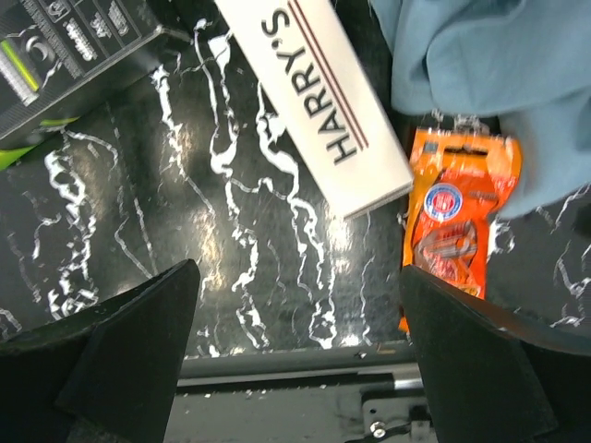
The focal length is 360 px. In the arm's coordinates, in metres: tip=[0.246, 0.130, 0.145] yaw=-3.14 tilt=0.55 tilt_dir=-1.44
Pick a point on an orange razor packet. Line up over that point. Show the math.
Orange razor packet: at (466, 173)
Spot straight below the gripper: (310, 194)
Error right in the image ~ 0.107 m
Error up in the image ~ 0.021 m
Image right, in the arm's axes = (cos(yaw), sin(yaw)) = (cos(-3.14), sin(-3.14)) = (-1.000, -0.002)
Image up, in the arm's axes = (-sin(yaw), cos(yaw)) = (0.002, -1.000)
Move = error right * image right + error up * image up = 0.107 * (-1.000, -0.002) + 0.021 * (0.002, -1.000) = (-0.107, -0.021) m
Goal = tip + move = (0.246, 0.130) + (-0.107, -0.021) = (0.139, 0.109) m
Length of the move = sqrt((-0.107)**2 + (-0.021)**2) = 0.109 m
Lined up to begin with (within 0.02 m)? 0.109 >= 0.02, so no
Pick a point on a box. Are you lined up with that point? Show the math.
Box: at (294, 43)
Spot straight below the gripper: (310, 194)
Error right in the image ~ -0.009 m
Error up in the image ~ 0.099 m
Image right, in the arm's axes = (cos(yaw), sin(yaw)) = (cos(-3.14), sin(-3.14)) = (-1.000, -0.002)
Image up, in the arm's axes = (-sin(yaw), cos(yaw)) = (0.002, -1.000)
Move = error right * image right + error up * image up = -0.009 * (-1.000, -0.002) + 0.099 * (0.002, -1.000) = (0.009, -0.099) m
Goal = tip + move = (0.246, 0.130) + (0.009, -0.099) = (0.255, 0.031) m
Length of the move = sqrt(0.009**2 + (-0.099)**2) = 0.099 m
Lined up (within 0.02 m)? 0.099 >= 0.02, so no
